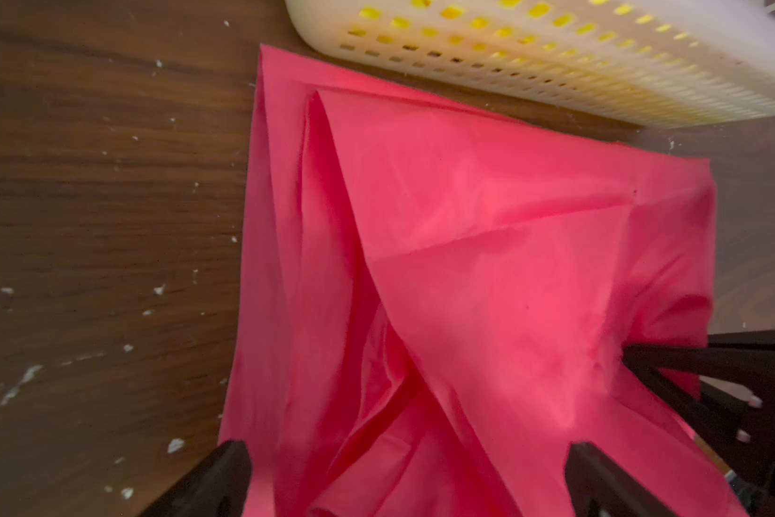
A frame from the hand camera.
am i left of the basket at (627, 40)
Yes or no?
Yes.
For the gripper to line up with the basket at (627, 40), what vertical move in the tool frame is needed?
Up 4.1 inches.
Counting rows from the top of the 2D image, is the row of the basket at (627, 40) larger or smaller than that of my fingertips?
Smaller.
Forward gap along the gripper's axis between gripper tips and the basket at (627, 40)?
2.6 inches.
